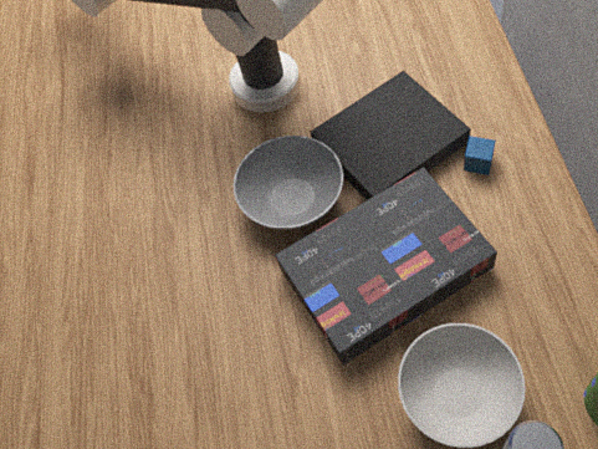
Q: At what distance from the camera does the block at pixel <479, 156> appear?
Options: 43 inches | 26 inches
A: 43 inches
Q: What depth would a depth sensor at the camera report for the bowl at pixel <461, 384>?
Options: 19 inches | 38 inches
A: 38 inches
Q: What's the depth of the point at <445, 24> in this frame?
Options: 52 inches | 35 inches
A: 52 inches
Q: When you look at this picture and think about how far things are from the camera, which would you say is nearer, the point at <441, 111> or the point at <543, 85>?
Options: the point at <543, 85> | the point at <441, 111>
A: the point at <441, 111>
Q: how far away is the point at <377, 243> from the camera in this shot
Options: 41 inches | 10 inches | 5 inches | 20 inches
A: 41 inches
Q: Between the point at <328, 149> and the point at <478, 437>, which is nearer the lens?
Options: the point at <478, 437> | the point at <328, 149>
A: the point at <478, 437>
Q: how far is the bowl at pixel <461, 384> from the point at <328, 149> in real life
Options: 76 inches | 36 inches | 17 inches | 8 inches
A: 17 inches
